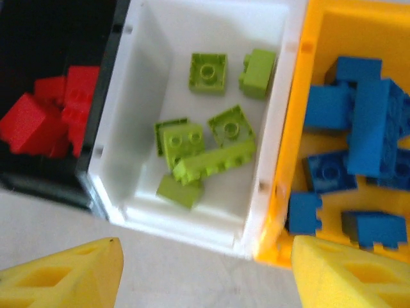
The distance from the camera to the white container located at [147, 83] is 0.209 metres.
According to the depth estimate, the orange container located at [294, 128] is 0.149 metres from the camera.
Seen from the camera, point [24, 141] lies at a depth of 0.207 metres.
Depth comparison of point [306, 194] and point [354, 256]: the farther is point [306, 194].
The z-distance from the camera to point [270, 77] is 0.206 metres.
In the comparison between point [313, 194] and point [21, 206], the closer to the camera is point [313, 194].
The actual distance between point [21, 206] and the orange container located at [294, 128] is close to 0.285 metres.
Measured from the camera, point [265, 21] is 0.175 metres away.
